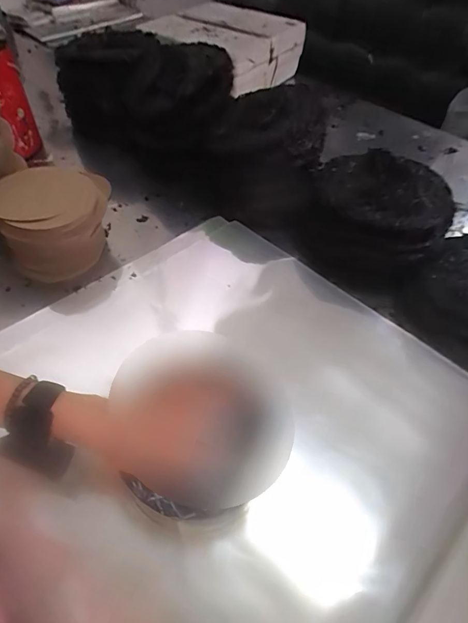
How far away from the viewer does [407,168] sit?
63.7 centimetres

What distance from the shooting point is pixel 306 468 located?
501 mm

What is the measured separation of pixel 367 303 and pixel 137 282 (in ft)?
1.175

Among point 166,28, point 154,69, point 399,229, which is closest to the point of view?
point 399,229

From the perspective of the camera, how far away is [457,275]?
1.871 ft

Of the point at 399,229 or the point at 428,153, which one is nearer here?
the point at 399,229

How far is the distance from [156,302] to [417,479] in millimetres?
423

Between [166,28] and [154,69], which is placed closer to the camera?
[154,69]

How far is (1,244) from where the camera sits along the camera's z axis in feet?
2.210

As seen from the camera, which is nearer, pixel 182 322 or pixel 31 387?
pixel 31 387

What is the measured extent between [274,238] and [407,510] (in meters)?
0.434

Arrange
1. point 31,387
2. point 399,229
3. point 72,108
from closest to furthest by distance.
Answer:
point 31,387 < point 399,229 < point 72,108

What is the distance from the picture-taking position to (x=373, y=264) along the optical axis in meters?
0.608

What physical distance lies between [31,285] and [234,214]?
13.91 inches

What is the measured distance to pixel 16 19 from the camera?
1.307 m

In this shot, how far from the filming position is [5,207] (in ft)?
1.833

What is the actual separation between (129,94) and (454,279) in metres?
0.663

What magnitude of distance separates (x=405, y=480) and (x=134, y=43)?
951 millimetres

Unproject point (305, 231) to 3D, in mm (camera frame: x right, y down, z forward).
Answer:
(114, -128, 645)

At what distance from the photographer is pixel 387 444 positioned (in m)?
0.491

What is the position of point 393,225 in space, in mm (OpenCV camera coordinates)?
(219, -119, 558)

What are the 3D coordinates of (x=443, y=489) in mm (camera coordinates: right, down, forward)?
(240, 204, 465)

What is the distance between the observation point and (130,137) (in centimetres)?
79.1
